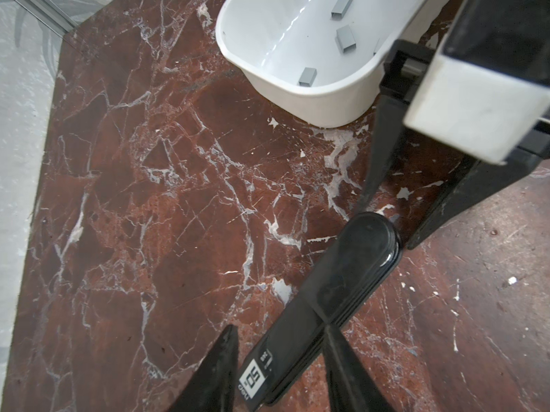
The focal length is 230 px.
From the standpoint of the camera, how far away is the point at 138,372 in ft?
0.75

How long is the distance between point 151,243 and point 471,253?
0.30 m

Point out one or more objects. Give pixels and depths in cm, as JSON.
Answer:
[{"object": "white tub", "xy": [309, 96], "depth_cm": 16.5}, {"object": "staples", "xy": [345, 37], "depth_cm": 23.2}]

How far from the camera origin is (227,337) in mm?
83

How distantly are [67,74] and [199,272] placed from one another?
0.48m

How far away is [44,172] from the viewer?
1.259 ft

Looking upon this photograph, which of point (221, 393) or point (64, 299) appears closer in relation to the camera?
point (221, 393)

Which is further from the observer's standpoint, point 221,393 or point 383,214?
point 383,214

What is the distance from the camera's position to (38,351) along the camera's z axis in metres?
0.28

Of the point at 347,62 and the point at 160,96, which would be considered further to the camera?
the point at 160,96

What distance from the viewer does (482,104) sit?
2.50 inches

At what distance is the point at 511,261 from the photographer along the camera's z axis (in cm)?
14.9

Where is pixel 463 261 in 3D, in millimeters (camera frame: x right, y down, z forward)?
(132, 37, 158)

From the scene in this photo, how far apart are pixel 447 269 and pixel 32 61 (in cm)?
73.7

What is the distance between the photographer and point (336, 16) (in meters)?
0.25

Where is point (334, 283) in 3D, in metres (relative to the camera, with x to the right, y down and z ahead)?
(0.034, 0.041, 0.130)

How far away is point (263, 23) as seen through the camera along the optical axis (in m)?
0.25

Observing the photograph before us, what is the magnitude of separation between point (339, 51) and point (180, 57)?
9.00 inches
